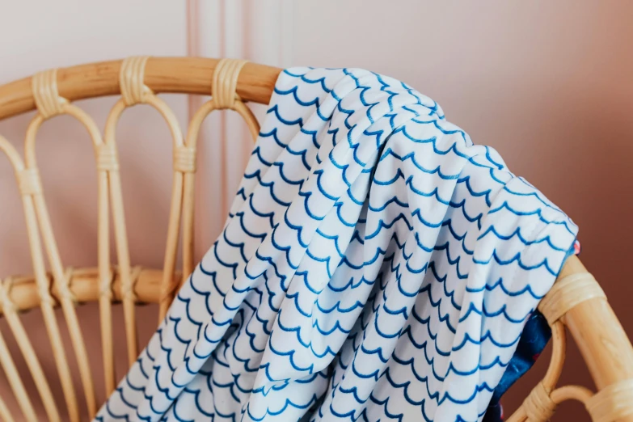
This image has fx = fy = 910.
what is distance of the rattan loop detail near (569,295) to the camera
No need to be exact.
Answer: 21 inches.
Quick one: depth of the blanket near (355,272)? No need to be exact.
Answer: 25 inches.
